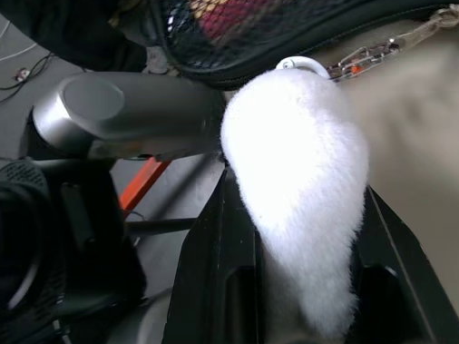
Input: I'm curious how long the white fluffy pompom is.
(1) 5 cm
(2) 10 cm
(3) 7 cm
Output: 1
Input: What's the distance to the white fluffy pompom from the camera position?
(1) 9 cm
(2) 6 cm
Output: 2
